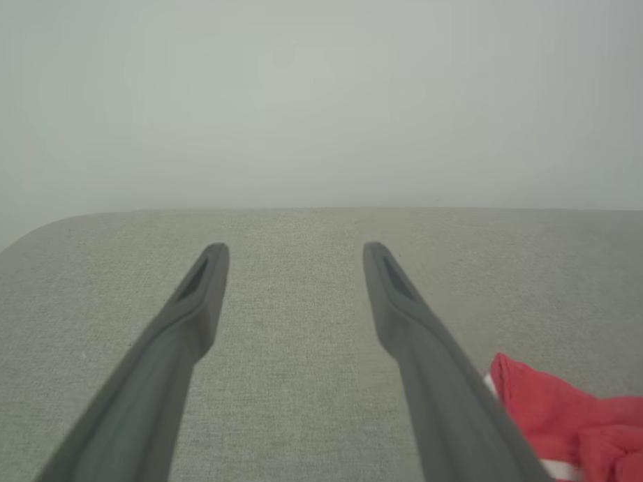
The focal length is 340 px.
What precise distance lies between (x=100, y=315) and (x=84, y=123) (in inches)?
17.38

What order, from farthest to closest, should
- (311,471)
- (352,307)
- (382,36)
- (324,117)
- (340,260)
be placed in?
1. (324,117)
2. (382,36)
3. (340,260)
4. (352,307)
5. (311,471)

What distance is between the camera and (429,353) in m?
0.07

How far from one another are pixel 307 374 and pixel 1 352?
0.804 feet

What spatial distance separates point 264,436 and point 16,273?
336mm

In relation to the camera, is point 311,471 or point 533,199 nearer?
point 311,471

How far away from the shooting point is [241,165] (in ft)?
2.02

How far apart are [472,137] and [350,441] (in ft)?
1.86

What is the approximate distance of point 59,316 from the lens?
11.41 inches

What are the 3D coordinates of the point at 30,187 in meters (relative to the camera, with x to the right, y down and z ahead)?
(-0.561, -0.103, 0.621)

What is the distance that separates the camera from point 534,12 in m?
0.52

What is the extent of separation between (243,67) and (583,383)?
0.57 m

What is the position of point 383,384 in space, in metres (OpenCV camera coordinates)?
(0.043, 0.100, 0.244)

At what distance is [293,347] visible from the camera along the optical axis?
0.27 metres

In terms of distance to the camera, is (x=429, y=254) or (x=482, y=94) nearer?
(x=429, y=254)

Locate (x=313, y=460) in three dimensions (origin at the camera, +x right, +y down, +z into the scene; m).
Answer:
(-0.005, 0.128, 0.203)

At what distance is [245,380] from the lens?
24.3cm

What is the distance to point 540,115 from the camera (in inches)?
23.78

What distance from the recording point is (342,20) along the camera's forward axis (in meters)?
0.50

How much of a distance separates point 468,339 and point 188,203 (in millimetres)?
550

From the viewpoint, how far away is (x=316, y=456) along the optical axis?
0.670 feet

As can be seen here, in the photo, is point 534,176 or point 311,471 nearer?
point 311,471

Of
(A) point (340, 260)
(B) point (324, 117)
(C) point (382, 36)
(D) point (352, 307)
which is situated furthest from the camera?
(B) point (324, 117)
